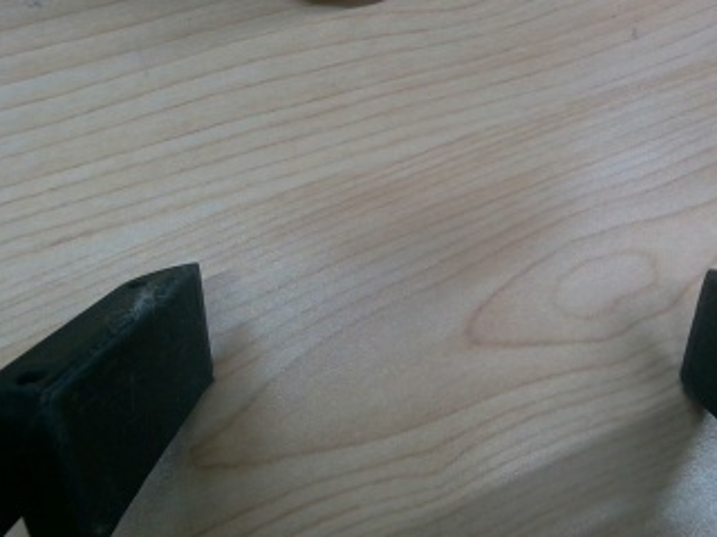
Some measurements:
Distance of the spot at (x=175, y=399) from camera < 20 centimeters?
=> Yes
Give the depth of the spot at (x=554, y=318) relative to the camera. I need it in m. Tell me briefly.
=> The distance from the camera to the spot at (x=554, y=318) is 0.098 meters.
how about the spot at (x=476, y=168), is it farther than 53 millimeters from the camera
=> Yes
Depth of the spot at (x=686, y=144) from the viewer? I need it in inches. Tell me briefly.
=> From where the picture was taken, the spot at (x=686, y=144) is about 4.5 inches away.
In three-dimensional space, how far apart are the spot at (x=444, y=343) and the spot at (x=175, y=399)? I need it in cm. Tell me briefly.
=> The Euclidean distance from the spot at (x=444, y=343) to the spot at (x=175, y=399) measures 5.0 centimeters.
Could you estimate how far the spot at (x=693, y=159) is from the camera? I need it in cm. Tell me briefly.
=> The estimated depth of the spot at (x=693, y=159) from the camera is 11.2 centimeters.
